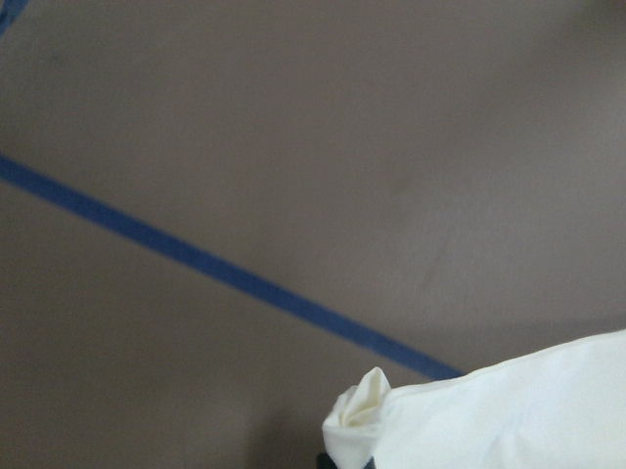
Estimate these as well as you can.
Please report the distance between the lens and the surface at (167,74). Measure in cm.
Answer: Its depth is about 24.3 centimetres.
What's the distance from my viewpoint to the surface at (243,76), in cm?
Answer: Maybe 25.5 centimetres.
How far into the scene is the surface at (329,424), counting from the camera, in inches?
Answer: The depth is 6.8 inches.
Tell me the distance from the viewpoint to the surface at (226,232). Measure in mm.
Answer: 224 millimetres.
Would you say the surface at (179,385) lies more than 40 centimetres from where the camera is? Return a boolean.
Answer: false
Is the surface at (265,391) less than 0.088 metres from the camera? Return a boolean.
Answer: false
